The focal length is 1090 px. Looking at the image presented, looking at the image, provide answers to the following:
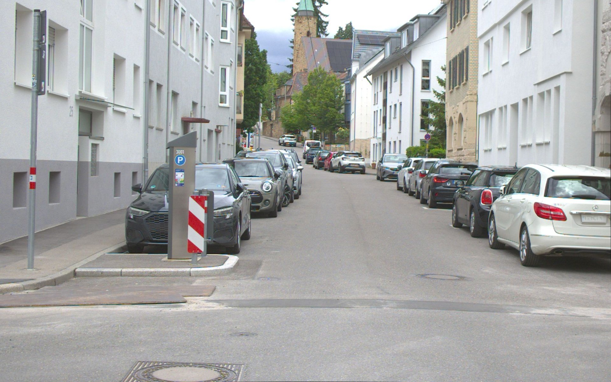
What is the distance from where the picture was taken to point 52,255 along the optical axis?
1544 centimetres

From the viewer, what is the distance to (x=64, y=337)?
8.93 m

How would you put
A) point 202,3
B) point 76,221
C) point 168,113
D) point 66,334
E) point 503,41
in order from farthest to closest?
point 503,41, point 202,3, point 168,113, point 76,221, point 66,334

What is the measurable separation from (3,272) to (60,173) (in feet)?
22.4

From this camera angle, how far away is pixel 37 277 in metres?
13.0

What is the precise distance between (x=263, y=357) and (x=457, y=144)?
2065 inches

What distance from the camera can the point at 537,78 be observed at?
35.2 meters

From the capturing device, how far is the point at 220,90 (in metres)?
45.8

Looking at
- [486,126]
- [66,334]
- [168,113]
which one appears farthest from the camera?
[486,126]

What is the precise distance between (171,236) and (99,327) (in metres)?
7.20

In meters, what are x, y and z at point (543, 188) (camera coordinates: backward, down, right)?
(-16.26, 0.02, 3.57)

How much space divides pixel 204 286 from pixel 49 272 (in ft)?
6.46

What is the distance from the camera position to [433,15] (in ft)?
255

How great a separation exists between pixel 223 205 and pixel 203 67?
25.7m

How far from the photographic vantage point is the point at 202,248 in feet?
47.1

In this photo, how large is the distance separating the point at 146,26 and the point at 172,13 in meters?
5.61

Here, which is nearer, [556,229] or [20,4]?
[556,229]

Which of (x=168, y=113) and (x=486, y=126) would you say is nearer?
(x=168, y=113)

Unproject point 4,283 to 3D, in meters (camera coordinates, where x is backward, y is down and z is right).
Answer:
(-12.42, 1.09, -3.41)

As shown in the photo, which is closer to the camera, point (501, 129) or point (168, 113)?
point (168, 113)

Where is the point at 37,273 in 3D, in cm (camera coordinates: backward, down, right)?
(-1340, 106, -327)

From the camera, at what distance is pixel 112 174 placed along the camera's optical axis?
2387cm

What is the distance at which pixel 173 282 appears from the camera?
539 inches
